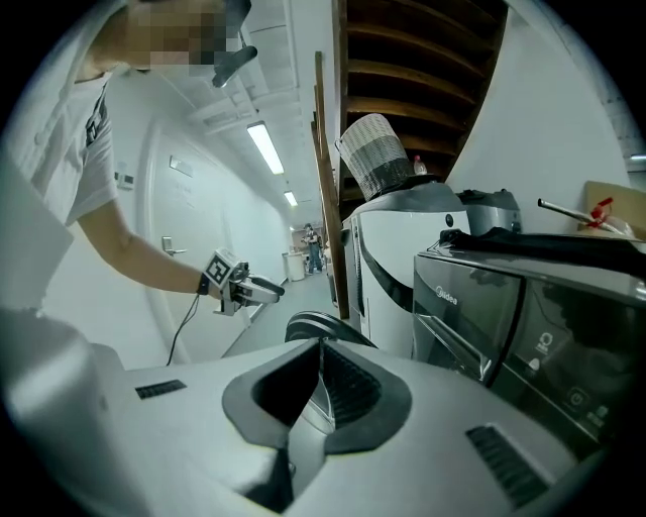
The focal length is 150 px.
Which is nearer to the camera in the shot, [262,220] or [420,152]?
[420,152]

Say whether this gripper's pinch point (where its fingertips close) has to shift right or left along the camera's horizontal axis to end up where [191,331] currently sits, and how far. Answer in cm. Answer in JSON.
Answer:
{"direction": "left", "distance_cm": 100.4}

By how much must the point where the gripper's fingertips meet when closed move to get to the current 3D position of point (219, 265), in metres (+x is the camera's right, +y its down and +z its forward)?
(-0.230, -0.048, 0.203)

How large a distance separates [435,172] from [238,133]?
2.478 m

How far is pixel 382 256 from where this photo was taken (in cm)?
61.5

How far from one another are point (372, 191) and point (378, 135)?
0.299 metres

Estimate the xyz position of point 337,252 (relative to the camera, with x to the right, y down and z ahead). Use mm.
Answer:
(153, -105, 1599)

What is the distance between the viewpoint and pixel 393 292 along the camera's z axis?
57.8 cm

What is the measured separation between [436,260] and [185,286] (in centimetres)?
51.3

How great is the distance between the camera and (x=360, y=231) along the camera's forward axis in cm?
73.3

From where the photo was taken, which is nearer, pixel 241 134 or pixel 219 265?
pixel 219 265

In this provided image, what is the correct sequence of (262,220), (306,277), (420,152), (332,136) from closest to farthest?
(420,152)
(332,136)
(262,220)
(306,277)

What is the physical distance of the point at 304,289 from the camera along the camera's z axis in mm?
3111

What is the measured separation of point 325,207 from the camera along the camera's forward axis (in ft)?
5.059

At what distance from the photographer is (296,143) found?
2040 millimetres

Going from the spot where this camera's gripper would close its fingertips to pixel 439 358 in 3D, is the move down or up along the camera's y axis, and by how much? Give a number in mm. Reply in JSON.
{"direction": "down", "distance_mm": 107}

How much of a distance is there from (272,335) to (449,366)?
1669 millimetres

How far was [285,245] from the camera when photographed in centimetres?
431.5

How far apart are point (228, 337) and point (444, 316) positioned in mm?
1760

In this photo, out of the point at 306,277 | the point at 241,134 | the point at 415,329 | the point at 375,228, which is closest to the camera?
the point at 415,329

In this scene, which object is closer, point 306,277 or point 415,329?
point 415,329

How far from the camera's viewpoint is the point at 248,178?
93.07 inches

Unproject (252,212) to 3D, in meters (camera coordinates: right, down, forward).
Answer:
(-1.229, -0.882, 2.458)

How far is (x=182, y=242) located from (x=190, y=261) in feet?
0.536

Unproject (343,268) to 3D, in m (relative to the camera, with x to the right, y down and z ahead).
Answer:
(0.220, 0.056, 1.617)

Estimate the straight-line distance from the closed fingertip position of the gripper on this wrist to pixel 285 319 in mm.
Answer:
1967

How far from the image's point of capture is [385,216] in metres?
0.563
